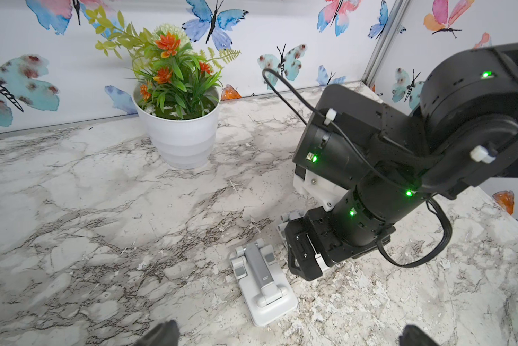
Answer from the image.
**Estimate the left/right move needed to align the gripper with the plant pot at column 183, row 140.**
16 cm to the left.

**What's the approach distance from the fingertips to the plant pot?**
About 31 cm.

